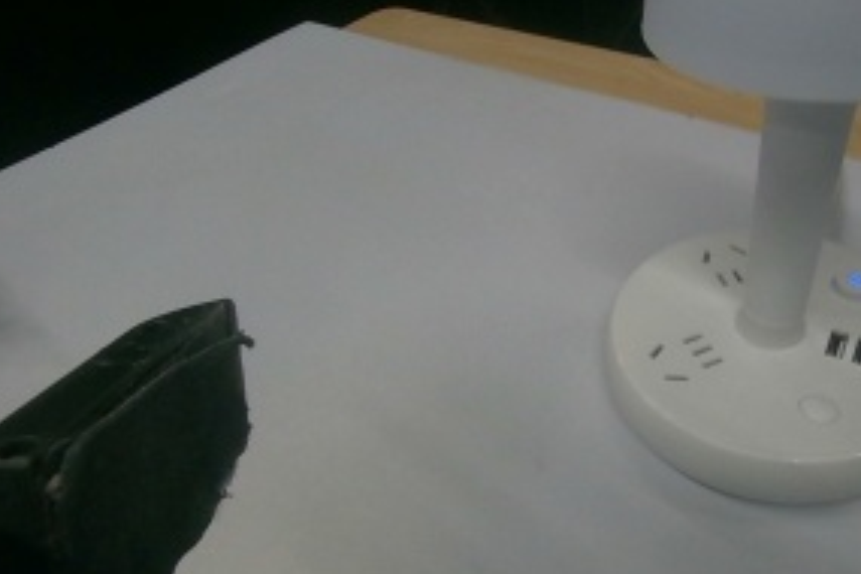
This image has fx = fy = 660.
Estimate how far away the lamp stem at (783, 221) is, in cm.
19.0
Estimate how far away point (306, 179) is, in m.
0.41
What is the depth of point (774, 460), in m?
0.20
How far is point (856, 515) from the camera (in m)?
0.21
